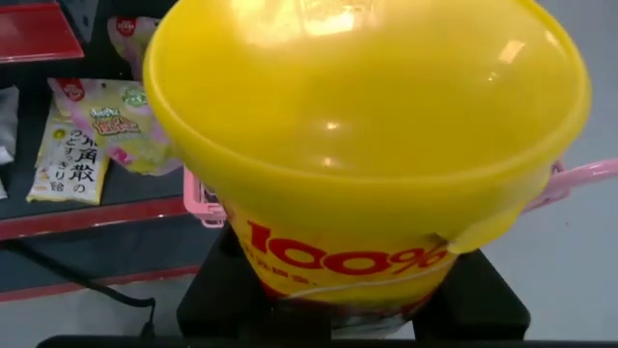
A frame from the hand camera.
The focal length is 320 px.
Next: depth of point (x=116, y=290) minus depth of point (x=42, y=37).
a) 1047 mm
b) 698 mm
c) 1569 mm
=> b)
